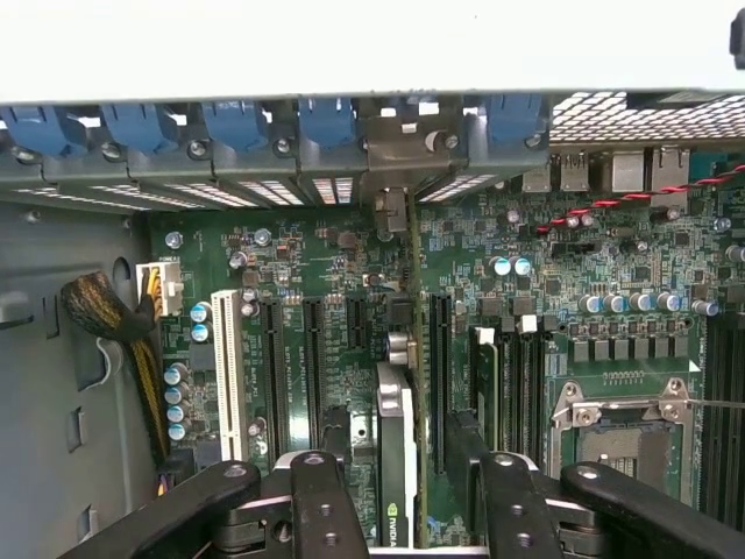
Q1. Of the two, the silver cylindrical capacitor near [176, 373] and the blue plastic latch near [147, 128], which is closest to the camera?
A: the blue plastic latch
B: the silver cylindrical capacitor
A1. A

